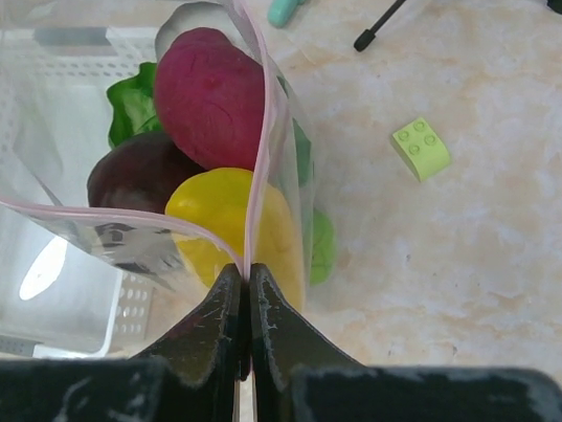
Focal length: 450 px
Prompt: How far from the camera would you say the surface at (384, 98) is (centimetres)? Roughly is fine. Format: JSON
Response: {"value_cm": 44}

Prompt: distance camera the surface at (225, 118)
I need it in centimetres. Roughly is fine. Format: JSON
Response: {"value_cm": 17}

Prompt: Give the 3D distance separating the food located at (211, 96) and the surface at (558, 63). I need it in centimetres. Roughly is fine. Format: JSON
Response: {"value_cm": 39}

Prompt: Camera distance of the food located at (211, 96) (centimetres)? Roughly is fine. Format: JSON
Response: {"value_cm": 17}

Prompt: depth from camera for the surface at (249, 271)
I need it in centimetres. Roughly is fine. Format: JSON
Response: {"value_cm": 13}

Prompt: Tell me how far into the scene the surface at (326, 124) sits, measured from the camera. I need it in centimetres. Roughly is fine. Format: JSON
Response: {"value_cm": 45}

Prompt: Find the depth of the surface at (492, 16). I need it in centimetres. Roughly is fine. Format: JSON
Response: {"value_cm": 45}

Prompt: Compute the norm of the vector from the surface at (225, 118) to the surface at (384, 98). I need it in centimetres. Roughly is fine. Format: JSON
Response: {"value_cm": 31}

